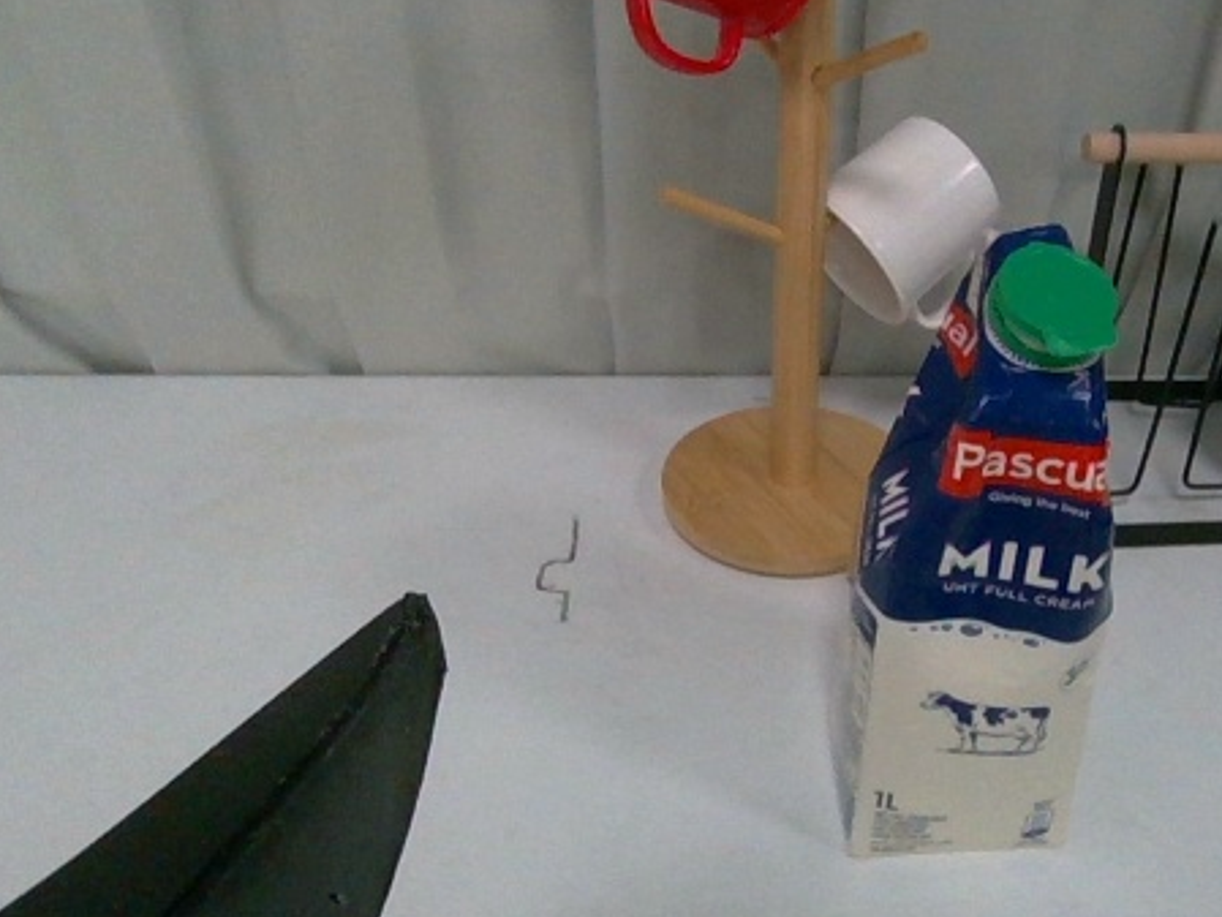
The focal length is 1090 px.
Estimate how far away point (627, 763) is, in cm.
40.2
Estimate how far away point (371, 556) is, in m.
0.498
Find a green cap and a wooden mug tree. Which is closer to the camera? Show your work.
Green cap: pixel (1051, 297), depth ~ 26.6 cm
Wooden mug tree: pixel (760, 485), depth ~ 52.4 cm
Compare the depths: 26.6 < 52.4
Closer to the camera: green cap
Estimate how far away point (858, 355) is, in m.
0.629
